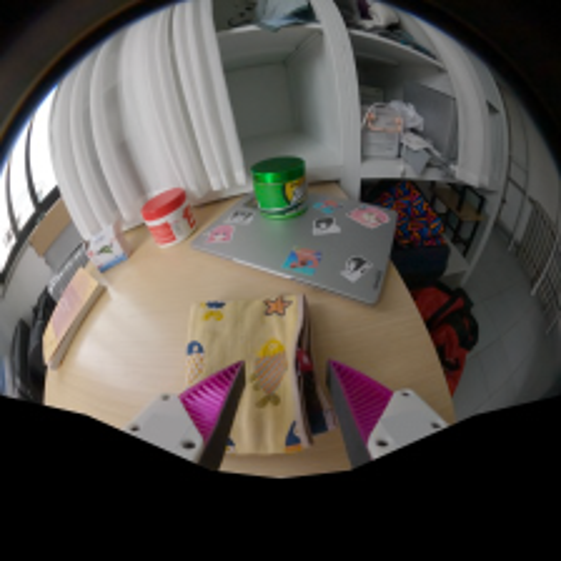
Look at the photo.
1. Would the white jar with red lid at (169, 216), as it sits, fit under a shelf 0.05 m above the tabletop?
no
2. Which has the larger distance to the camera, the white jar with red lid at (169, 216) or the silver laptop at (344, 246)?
the white jar with red lid
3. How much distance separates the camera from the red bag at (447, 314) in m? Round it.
about 0.80 m
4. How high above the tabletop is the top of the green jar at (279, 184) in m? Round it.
about 0.10 m
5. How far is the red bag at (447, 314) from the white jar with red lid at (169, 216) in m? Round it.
about 1.12 m
